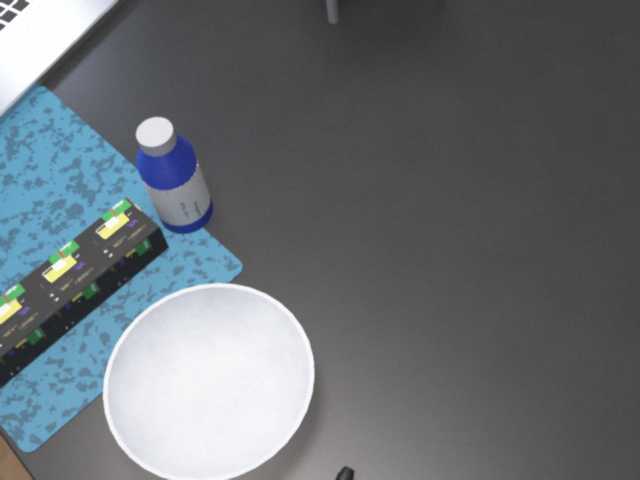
<question>Quick one: depth of the bowl near 208,383? (in millimeters) A rough figure will do. Just the number.</question>
<answer>720</answer>
<question>Estimate how far from the lens the bottle near 172,177 is. (in millimeters) A rough figure will do. Just the number.</question>
<answer>731</answer>
<question>How much distance separates the camera from the point at 112,209? (in millimeters) A rough figure will do. Just the number.</question>
<answer>778</answer>
<question>From the camera, how far is the point at 130,227? (in millimeters) A rough figure will do. Just the number.</question>
<answer>766</answer>
